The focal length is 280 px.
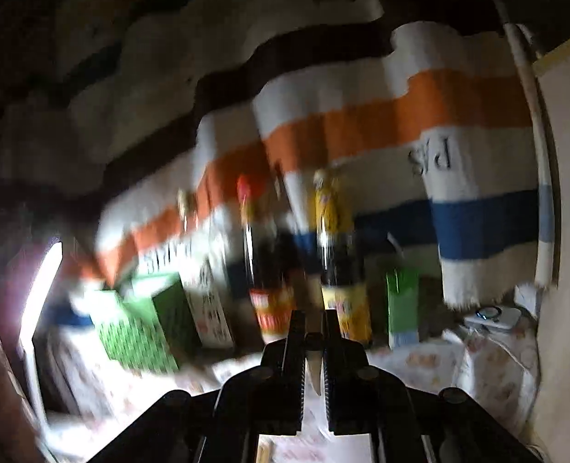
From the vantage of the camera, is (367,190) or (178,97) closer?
(367,190)

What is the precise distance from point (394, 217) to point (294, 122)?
185 mm

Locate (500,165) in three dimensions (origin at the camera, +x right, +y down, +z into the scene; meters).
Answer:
(0.239, -0.079, 0.244)

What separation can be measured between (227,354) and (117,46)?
22.67 inches

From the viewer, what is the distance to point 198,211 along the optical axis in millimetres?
410

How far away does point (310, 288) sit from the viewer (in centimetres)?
40.3

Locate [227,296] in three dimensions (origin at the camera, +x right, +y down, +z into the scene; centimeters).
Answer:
(-9.0, 10.0, 42.4)

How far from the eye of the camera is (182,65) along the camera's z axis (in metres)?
0.402

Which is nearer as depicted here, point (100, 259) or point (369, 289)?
point (369, 289)

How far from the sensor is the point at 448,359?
305 mm

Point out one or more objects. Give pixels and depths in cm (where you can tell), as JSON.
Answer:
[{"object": "chopstick", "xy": [314, 360]}, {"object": "bright lamp", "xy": [40, 285]}, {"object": "green checkered box", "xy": [138, 326], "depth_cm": 37.2}, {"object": "green carton", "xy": [402, 303], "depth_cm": 32.9}, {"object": "striped cloth", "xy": [359, 129], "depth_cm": 34.2}]

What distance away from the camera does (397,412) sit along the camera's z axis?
0.056m

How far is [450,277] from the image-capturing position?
0.881ft

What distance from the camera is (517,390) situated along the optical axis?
279 millimetres

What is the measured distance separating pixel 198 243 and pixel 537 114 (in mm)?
485

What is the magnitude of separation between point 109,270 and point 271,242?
1.113ft

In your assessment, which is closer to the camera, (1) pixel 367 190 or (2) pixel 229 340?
(1) pixel 367 190

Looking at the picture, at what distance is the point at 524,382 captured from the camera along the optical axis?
26.8cm
